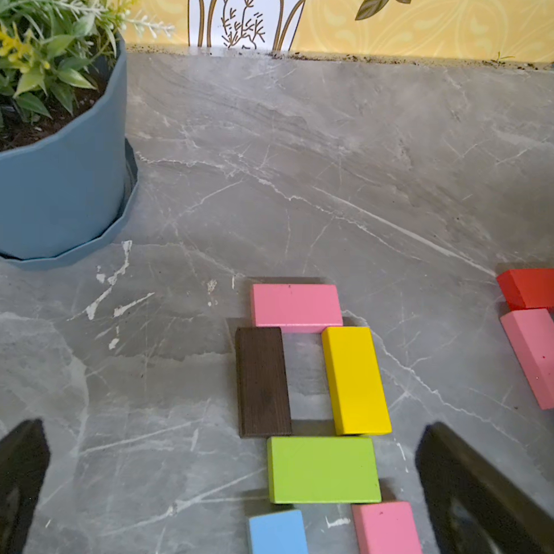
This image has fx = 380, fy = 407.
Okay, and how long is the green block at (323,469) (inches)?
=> Around 2.4 in long.
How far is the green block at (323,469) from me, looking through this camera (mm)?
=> Its depth is about 212 mm.
